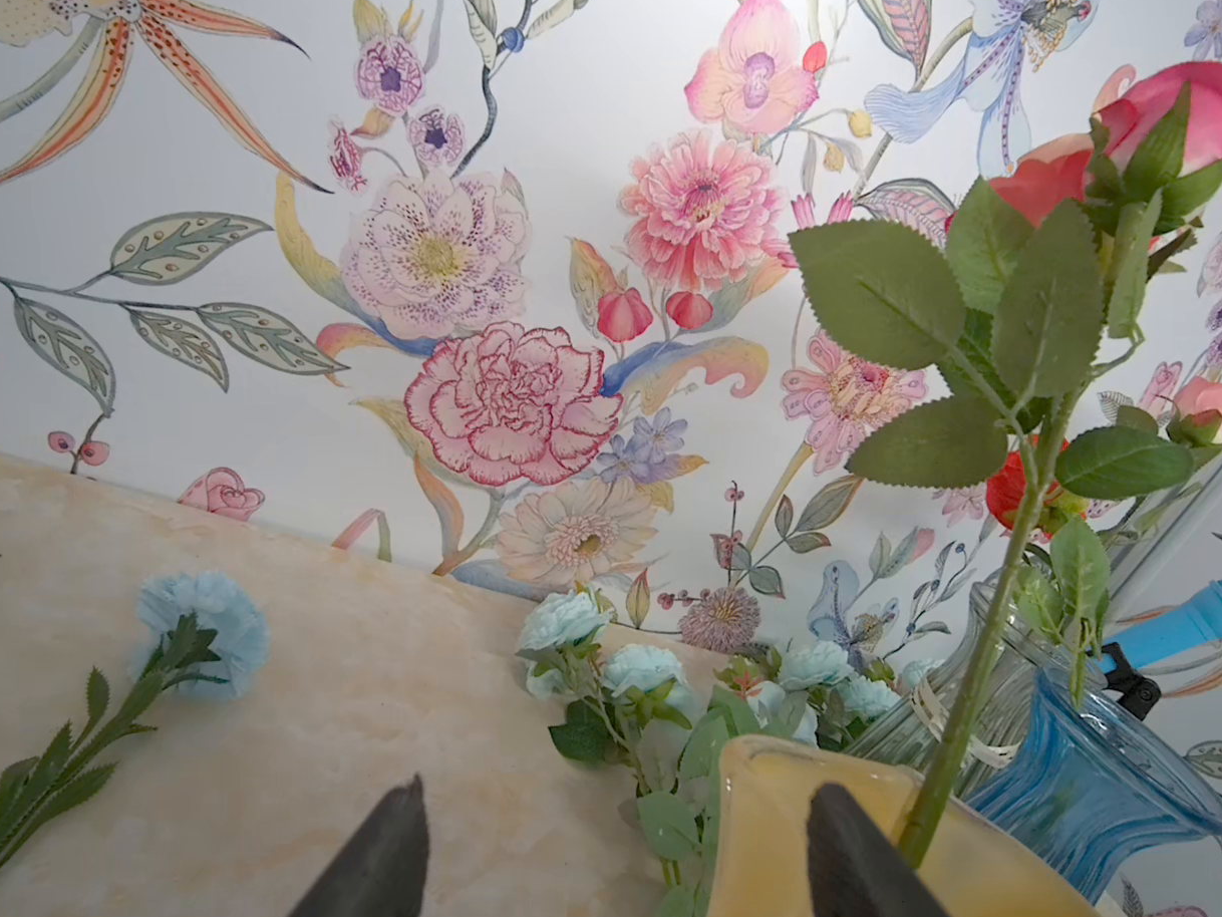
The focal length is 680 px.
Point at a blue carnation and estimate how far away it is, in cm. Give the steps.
Position in the image: (204, 594)
Edges: (179, 575), (242, 694)
Apparent size = √((242 − 179)² + (694 − 575)²) = 135 px
Actual size ≈ 6.6 cm
Distance from the camera = focal length × actual size / apparent size = 680 × 6.6 / 135 = 33.2 cm
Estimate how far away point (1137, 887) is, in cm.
72.9
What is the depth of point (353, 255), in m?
0.433
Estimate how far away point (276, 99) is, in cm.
38.7
